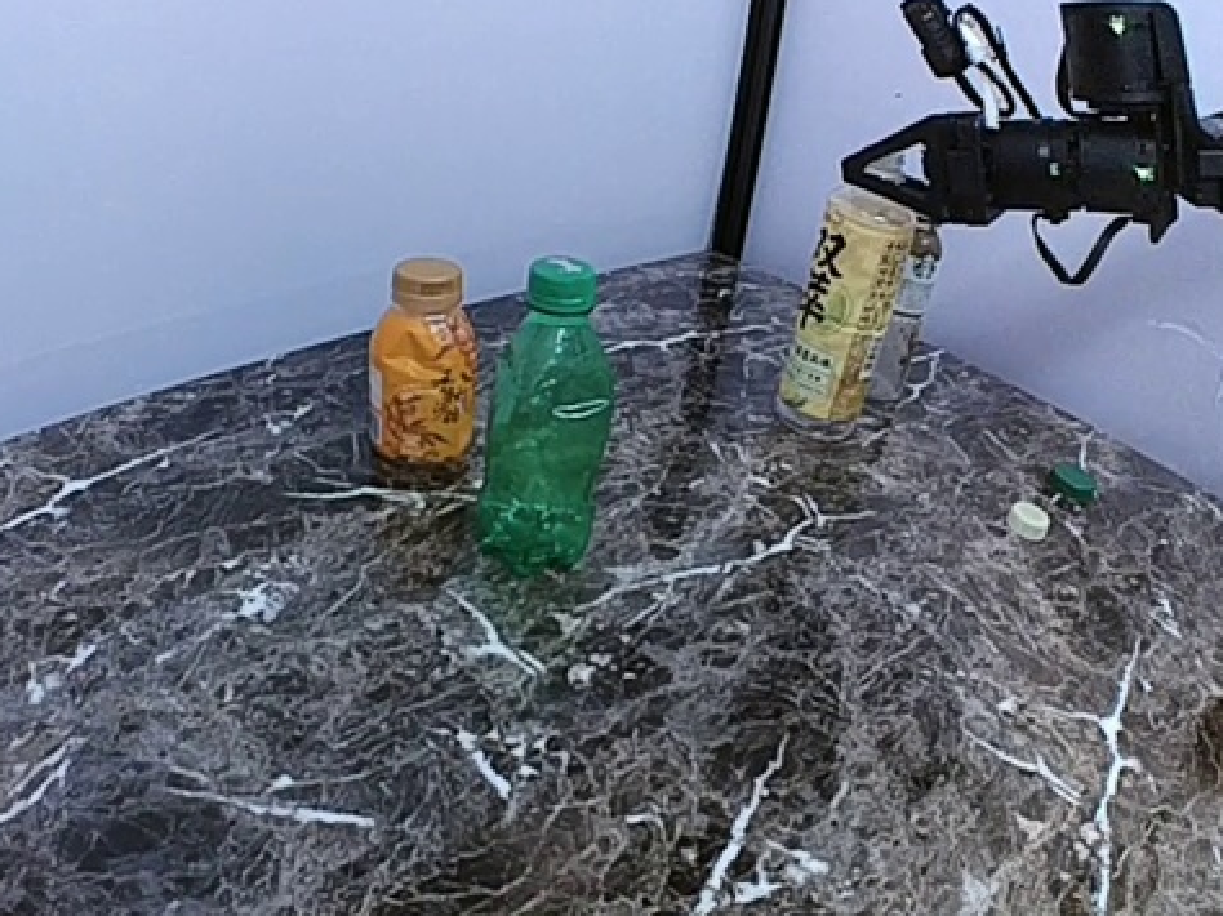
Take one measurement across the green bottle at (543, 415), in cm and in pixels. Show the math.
True size ≈ 5.5 cm
Endpoints: (494, 409), (609, 425)
Size in pixels = √((609 - 494)² + (425 - 409)²) = 116 px
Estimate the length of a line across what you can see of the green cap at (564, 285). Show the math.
True size ≈ 3.0 cm
Endpoints: (527, 285), (594, 285)
Size in pixels = 594 - 527 = 67 px
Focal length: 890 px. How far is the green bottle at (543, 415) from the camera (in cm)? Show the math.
Depth = focal length × true size / size in pixels = 890 × 5.5 / 116 = 42.2 cm
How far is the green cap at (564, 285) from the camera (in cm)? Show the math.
Depth = focal length × true size / size in pixels = 890 × 3.0 / 67 = 39.9 cm
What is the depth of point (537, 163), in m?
0.78
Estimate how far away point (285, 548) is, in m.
0.46
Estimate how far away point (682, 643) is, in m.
0.42
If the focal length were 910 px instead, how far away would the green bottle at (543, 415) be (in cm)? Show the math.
Depth = focal length × true size / size in pixels = 910 × 5.5 / 116 = 43.1 cm
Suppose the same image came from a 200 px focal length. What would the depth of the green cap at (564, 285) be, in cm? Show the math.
Depth = focal length × true size / size in pixels = 200 × 3.0 / 67 = 9.0 cm
